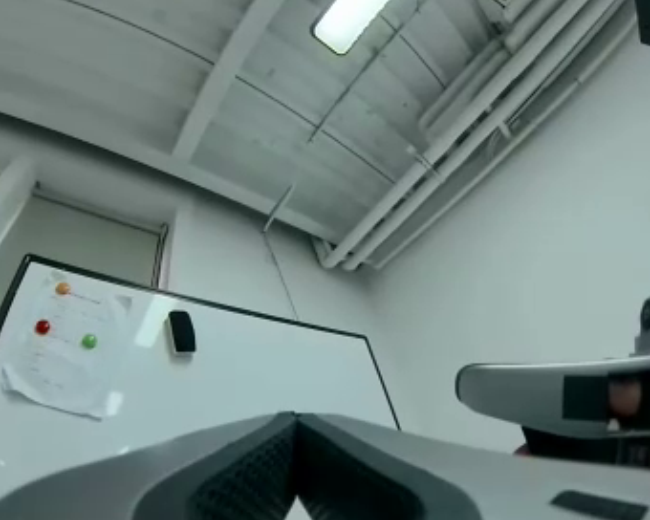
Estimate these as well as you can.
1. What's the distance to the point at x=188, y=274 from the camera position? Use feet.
4
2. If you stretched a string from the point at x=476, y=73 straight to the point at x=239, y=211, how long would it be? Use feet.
6
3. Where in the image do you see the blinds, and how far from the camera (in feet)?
no blinds in this image
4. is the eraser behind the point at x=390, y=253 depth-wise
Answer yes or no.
no
